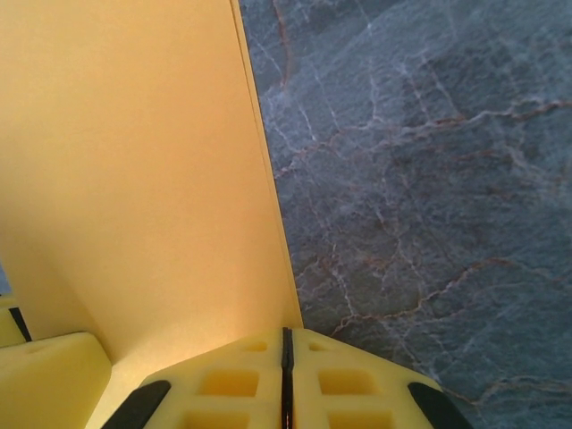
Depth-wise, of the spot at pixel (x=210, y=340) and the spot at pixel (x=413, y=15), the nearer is the spot at pixel (x=413, y=15).
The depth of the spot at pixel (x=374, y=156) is seven centimetres.
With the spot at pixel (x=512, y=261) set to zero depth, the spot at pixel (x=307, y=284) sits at two centimetres.
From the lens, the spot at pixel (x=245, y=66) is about eight centimetres away.
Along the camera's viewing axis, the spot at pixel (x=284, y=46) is seven centimetres out.
